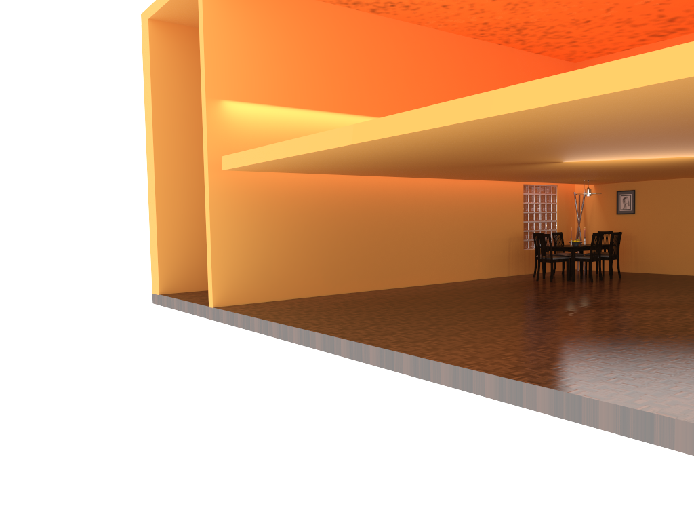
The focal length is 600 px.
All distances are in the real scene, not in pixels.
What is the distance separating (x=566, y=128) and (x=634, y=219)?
7.83 metres

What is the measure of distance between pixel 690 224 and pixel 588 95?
858cm

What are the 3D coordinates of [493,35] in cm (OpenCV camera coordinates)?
(251, -384, 1027)

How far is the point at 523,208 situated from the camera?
449 inches

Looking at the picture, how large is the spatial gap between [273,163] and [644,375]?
427 centimetres

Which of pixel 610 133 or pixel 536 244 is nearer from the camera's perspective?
pixel 610 133

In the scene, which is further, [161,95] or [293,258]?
[161,95]

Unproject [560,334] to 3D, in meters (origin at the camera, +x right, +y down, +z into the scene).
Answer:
(1.92, 0.67, 5.40)

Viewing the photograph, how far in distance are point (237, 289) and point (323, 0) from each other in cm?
424

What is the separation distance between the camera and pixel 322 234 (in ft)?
28.5

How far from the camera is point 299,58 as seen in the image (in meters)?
8.35

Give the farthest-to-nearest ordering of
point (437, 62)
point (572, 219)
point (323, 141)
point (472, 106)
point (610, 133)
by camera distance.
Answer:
point (572, 219) > point (437, 62) > point (323, 141) > point (610, 133) > point (472, 106)

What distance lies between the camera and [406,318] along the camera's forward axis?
651 centimetres

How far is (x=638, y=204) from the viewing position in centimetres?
1130

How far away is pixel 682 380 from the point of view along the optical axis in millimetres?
3794

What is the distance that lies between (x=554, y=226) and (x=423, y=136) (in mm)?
8084

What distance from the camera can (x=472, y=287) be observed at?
9.47 metres

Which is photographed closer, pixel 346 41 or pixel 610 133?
pixel 610 133

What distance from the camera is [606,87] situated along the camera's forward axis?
3.29m

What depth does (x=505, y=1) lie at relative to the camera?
867 cm

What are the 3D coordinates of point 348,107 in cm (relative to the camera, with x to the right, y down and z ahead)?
(2, -226, 887)

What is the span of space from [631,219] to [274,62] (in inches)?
293

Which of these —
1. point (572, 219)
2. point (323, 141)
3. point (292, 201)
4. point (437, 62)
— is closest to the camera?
point (323, 141)
